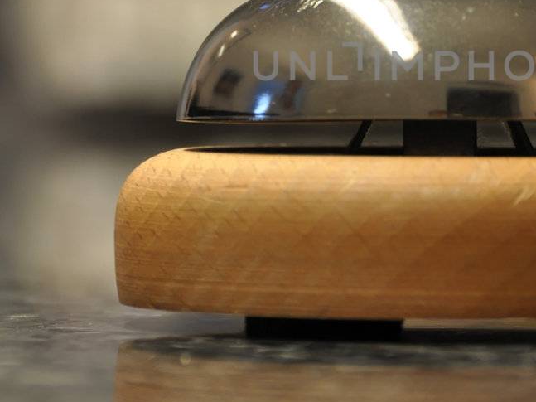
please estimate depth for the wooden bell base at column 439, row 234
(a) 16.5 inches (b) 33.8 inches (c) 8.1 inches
(a)

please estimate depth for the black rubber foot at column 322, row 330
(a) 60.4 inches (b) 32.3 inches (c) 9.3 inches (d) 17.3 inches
(d)

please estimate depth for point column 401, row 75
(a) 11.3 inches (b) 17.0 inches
(b)

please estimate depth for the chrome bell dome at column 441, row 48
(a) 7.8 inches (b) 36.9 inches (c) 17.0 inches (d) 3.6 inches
(c)

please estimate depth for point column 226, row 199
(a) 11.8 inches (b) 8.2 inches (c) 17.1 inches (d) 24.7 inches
(c)

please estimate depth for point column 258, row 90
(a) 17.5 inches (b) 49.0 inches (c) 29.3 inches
(a)

